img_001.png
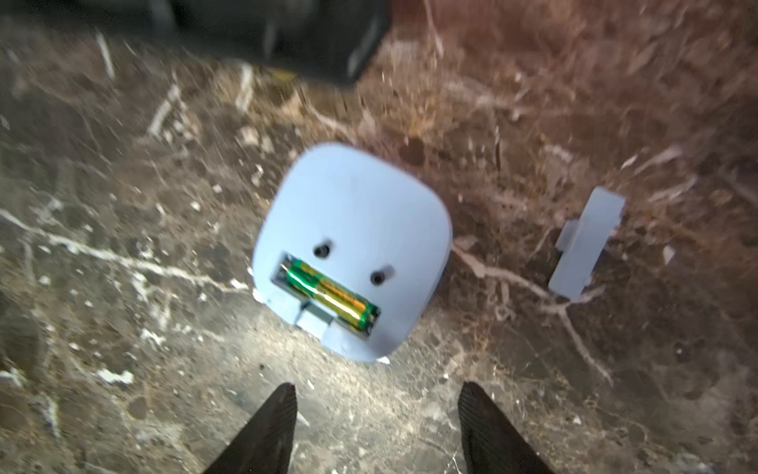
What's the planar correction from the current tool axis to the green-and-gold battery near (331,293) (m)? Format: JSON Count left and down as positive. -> {"left_m": 0.022, "down_m": -0.011}
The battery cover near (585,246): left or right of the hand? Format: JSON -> {"value": "right"}
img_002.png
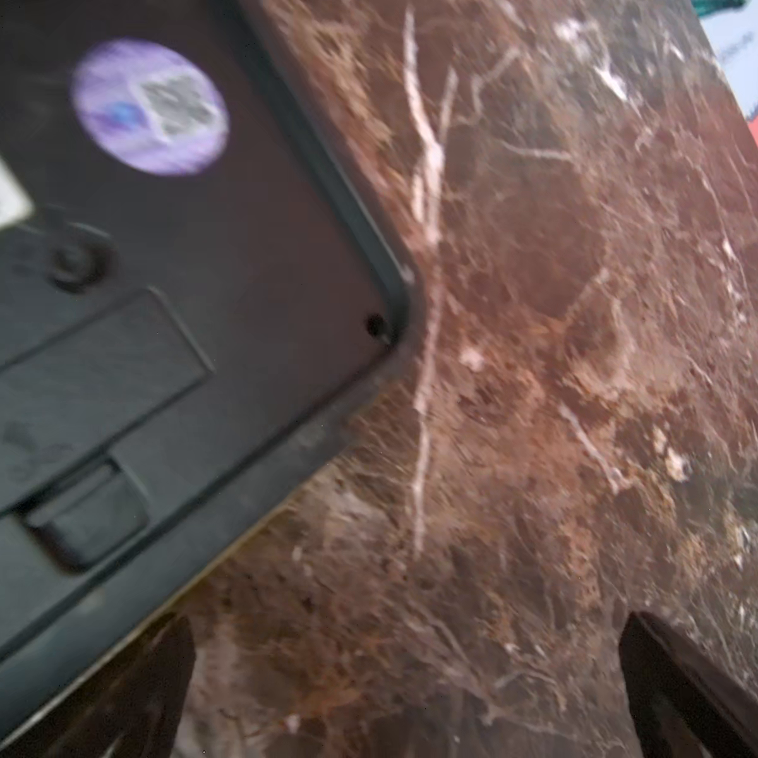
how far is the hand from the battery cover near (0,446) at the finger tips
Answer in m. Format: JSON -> {"value_m": 0.082}
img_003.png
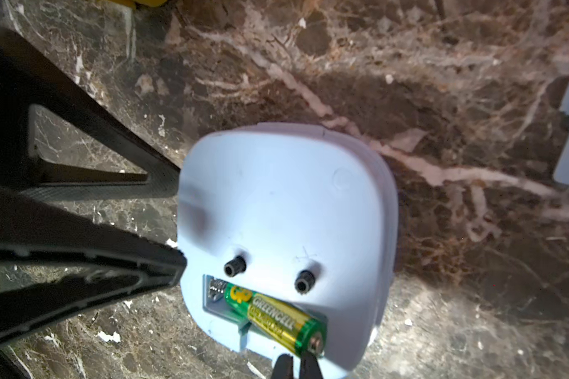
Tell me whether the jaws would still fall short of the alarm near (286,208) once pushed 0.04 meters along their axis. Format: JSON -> {"value": false}
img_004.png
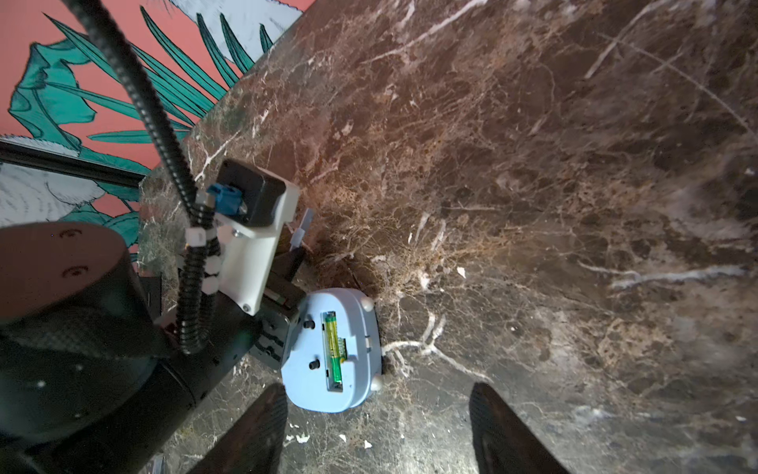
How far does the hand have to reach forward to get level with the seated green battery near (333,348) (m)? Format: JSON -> {"value_m": 0.088}
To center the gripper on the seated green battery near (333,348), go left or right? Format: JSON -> {"value": "left"}
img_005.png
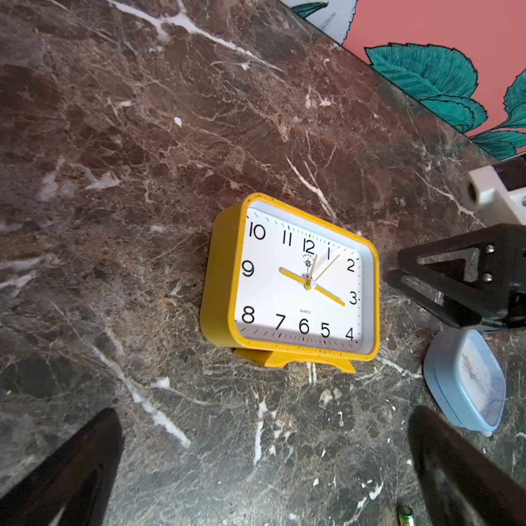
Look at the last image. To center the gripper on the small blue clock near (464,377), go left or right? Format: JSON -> {"value": "right"}
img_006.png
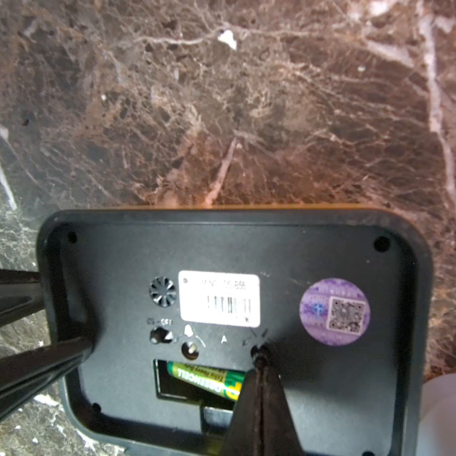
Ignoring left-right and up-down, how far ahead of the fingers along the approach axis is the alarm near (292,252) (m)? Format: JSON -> {"value_m": 0.011}
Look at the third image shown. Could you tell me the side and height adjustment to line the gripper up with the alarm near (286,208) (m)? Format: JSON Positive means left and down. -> {"left_m": 0.003, "down_m": -0.048}
